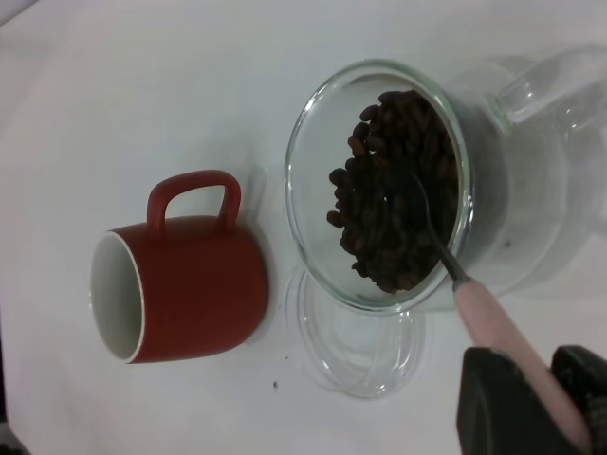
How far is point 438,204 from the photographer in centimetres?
20.6

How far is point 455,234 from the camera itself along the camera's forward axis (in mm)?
191

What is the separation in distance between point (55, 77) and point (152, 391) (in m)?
0.35

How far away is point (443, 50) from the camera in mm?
263

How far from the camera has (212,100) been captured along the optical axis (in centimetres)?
40.5

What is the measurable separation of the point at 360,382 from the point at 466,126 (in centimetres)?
17.6

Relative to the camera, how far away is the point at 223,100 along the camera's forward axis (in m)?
0.40

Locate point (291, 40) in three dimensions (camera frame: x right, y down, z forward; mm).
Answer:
(-4, -113, 340)

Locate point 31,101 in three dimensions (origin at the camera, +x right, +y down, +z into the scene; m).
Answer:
(-0.318, -0.156, 0.694)

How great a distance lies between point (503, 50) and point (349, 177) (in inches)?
3.30

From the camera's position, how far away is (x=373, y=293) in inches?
8.82

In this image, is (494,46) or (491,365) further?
(494,46)

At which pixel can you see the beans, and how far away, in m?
[399, 227], 0.213 m

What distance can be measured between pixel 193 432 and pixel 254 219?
196mm

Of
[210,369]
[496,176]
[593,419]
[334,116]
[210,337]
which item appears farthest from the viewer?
[210,369]

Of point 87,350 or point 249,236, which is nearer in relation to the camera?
point 249,236

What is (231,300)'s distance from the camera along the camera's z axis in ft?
1.14

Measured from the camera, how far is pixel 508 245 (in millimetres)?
239
